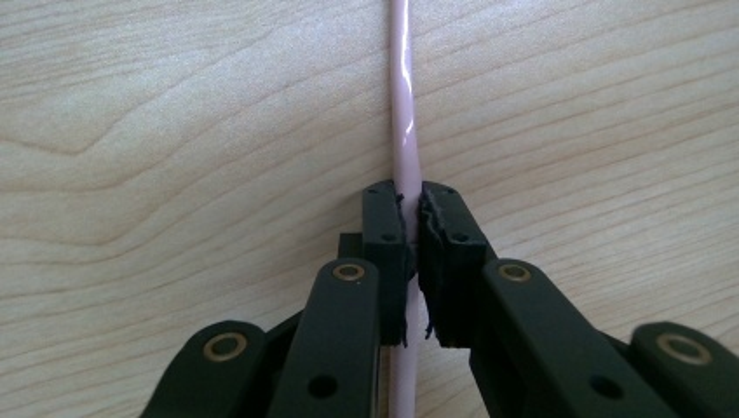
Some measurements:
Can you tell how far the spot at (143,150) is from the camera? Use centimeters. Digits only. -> 9.6
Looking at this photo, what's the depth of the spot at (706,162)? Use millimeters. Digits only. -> 112
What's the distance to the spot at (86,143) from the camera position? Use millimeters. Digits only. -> 95
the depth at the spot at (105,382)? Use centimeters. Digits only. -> 10.8
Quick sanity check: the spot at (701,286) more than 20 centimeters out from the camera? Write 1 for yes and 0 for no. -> 0
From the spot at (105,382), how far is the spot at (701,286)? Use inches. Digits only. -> 7.3
